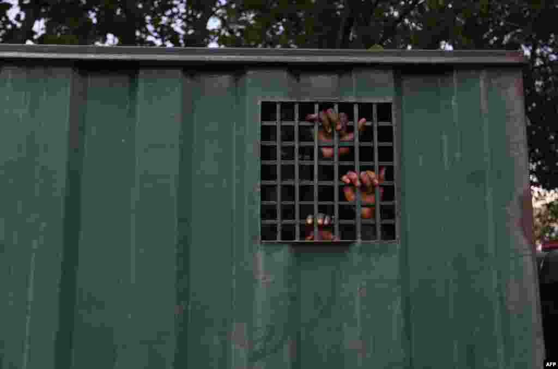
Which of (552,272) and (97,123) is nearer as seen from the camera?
(97,123)

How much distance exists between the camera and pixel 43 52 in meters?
3.20

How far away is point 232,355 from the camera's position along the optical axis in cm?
304

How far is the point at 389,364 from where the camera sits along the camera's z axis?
307 centimetres

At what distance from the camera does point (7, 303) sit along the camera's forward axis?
301cm

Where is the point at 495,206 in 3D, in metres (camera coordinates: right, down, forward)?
(1.32, 0.13, 3.18)

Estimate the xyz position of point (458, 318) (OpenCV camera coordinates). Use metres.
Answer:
(1.07, 0.80, 3.11)

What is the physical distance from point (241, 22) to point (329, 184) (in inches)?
359

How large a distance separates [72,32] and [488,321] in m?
10.1

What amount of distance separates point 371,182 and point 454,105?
0.73 meters

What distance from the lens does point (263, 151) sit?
3.27m

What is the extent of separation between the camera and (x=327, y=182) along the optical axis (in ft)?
10.7

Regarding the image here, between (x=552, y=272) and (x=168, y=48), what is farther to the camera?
(x=552, y=272)

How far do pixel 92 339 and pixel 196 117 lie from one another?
1.46m

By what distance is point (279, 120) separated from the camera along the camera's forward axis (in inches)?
128

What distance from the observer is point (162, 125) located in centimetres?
319

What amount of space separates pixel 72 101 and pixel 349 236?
6.26 feet

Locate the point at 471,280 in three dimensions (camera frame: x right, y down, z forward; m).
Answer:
(1.16, 0.58, 3.14)

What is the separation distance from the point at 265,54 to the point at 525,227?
191 cm

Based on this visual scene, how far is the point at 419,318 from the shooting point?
10.3 ft

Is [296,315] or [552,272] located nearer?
[296,315]
